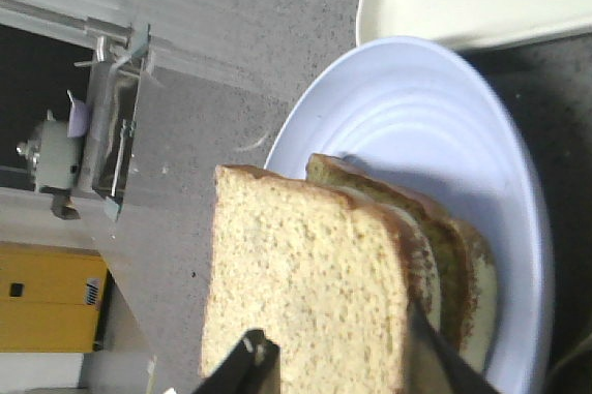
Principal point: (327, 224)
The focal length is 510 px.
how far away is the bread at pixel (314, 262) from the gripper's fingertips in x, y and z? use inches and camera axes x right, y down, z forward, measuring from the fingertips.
-0.3, -0.7, 2.9
